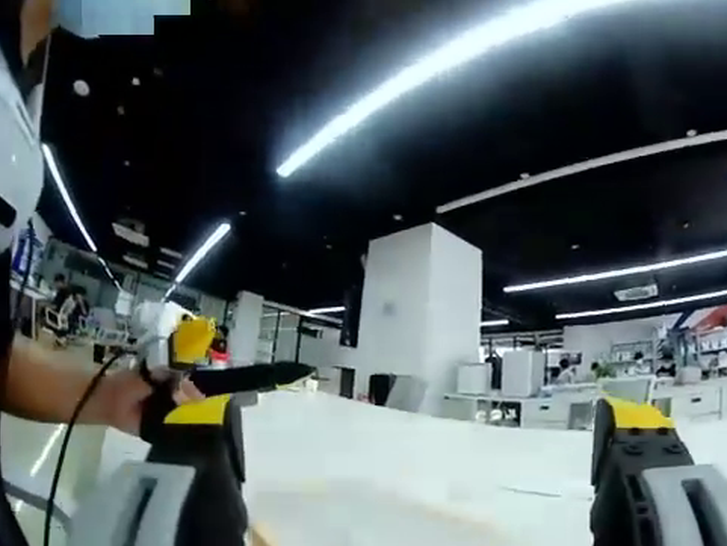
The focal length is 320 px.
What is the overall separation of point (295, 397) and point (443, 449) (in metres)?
0.965

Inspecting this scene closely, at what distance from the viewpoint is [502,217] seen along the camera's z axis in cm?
325.7

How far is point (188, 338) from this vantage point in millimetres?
190

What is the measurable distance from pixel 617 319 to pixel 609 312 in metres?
0.221

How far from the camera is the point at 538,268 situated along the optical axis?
13.829ft

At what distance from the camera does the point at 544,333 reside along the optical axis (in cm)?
486.5

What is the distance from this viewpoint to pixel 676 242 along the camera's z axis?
2.637 meters

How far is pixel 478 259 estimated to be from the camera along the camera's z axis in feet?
12.748

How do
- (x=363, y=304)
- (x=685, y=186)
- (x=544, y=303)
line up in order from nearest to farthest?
1. (x=685, y=186)
2. (x=363, y=304)
3. (x=544, y=303)

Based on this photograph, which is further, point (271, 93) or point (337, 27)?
point (271, 93)

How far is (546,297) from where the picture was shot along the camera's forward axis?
15.958 feet

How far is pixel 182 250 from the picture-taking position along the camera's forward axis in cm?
551.9

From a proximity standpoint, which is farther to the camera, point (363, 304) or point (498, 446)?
point (363, 304)

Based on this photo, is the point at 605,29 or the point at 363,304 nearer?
the point at 605,29

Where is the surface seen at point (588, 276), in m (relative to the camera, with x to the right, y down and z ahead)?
(3.363, 0.067, 3.947)

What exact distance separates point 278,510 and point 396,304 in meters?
3.210

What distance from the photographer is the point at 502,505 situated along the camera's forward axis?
33.5 centimetres

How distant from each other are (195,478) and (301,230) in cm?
427.0

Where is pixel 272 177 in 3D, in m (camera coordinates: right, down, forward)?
(-1.001, -1.004, 3.242)

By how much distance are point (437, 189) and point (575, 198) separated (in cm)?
144.4

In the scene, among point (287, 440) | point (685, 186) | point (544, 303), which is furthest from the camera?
point (544, 303)

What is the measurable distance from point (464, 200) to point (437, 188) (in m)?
0.312

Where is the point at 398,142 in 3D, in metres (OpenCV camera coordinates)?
(0.267, -1.094, 2.523)
